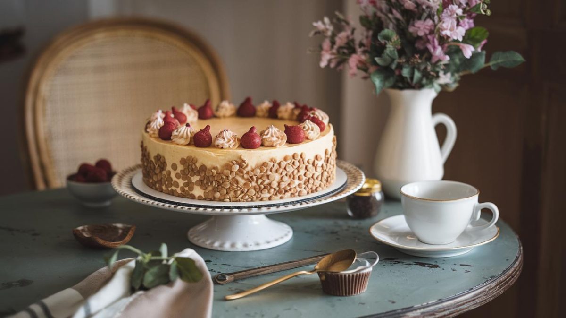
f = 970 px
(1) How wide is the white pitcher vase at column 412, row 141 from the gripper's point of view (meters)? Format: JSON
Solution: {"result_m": 0.095}
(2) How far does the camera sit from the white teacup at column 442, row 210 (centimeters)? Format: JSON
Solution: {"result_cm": 107.9}
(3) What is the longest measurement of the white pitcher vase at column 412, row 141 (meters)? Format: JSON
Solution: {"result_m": 0.148}
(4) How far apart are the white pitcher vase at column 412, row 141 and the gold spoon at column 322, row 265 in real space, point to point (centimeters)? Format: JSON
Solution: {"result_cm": 30.2}
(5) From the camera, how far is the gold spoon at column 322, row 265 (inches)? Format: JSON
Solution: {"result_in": 41.9}
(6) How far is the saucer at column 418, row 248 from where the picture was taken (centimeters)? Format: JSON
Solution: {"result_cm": 109.8}
